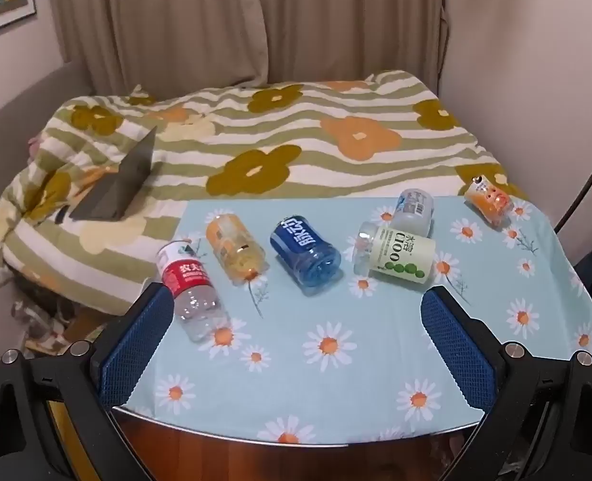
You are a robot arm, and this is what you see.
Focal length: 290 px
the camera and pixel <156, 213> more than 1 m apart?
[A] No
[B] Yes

A

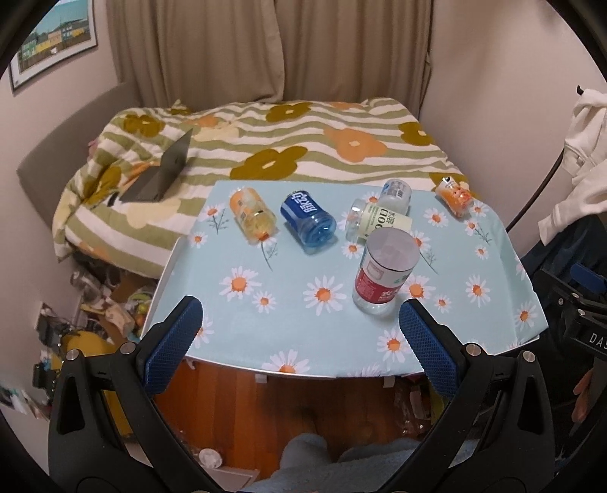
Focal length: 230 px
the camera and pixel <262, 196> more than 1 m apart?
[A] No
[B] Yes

A

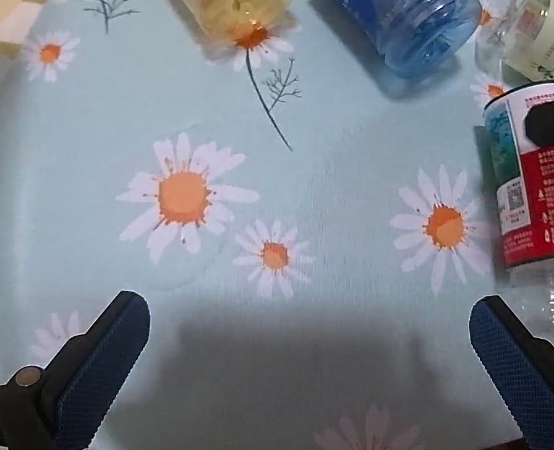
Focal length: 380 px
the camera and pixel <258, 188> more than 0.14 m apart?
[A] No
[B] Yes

B

